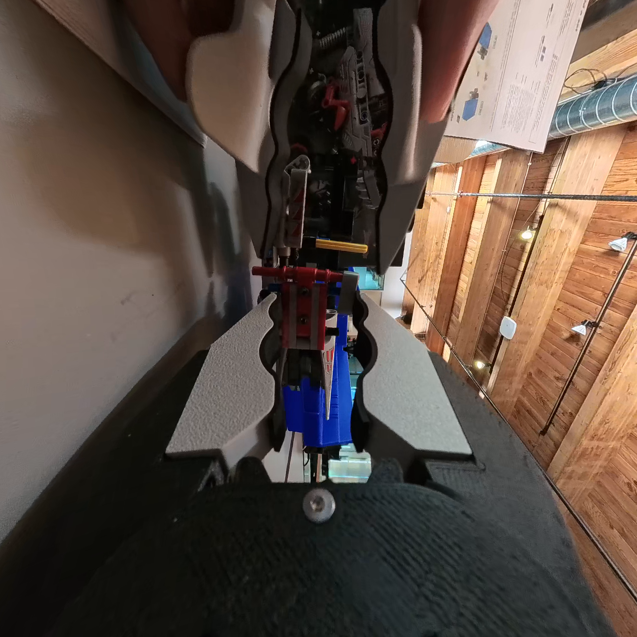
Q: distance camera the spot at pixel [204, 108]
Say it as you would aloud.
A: three inches
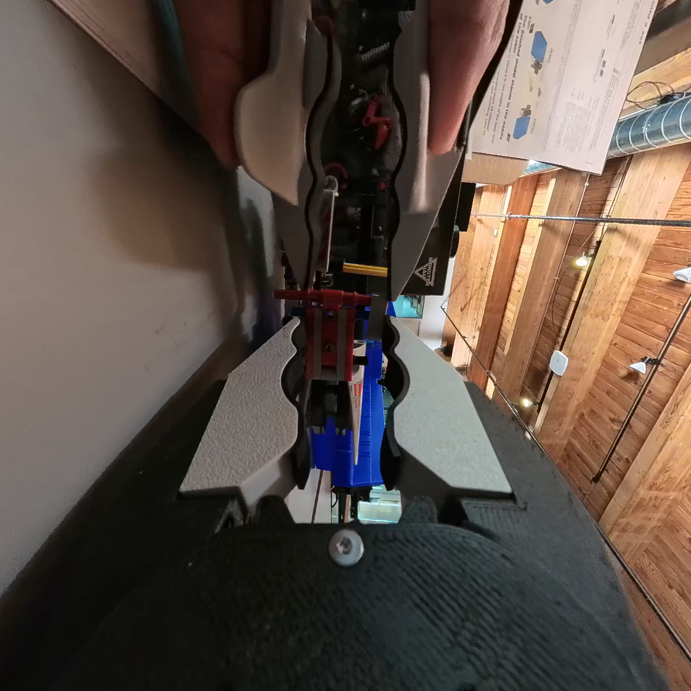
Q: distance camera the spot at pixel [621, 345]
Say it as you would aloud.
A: one hundred nineteen inches
